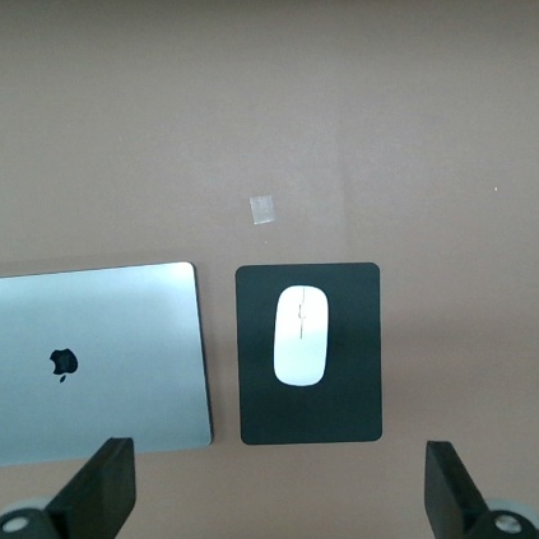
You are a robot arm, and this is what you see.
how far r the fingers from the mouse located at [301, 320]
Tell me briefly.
About 37.8 cm from the mouse located at [301, 320].
